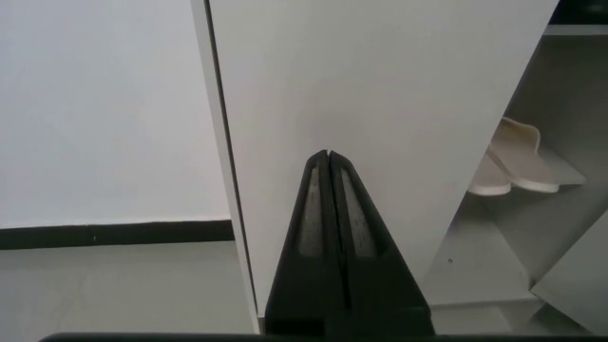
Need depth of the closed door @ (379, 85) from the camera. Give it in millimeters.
Roughly 233 mm.
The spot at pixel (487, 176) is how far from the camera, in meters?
0.405 m.
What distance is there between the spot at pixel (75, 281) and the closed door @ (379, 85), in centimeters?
About 76.0 cm apart.
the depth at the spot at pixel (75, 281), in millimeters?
About 669 mm.
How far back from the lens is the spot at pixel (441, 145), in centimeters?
Roughly 27.3 cm.
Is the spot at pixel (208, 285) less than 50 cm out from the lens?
no
